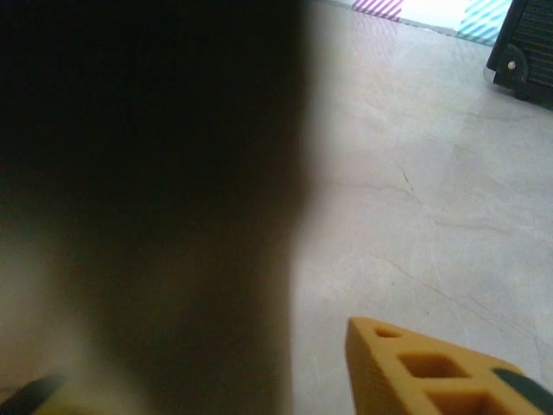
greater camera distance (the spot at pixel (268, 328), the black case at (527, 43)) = black case at (527, 43)
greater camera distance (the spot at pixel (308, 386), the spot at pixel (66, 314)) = spot at pixel (66, 314)
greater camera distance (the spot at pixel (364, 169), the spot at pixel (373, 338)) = spot at pixel (364, 169)
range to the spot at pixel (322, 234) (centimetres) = 20.4
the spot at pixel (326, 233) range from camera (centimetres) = 20.4
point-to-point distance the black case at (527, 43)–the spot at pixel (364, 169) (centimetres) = 17.2
